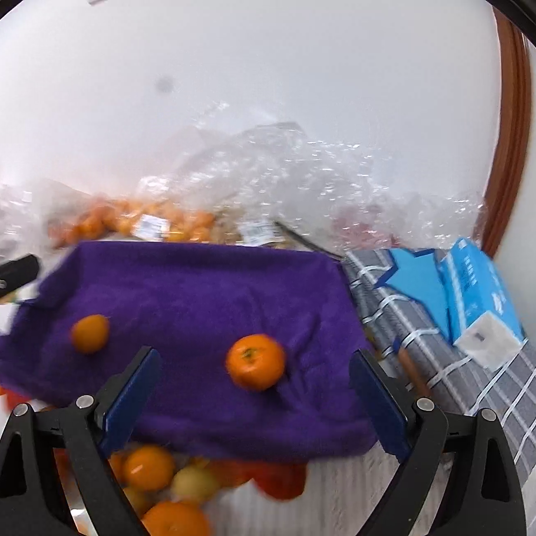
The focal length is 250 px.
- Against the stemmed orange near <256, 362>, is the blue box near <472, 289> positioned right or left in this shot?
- Right
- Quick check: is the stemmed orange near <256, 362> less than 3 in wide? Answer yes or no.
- Yes
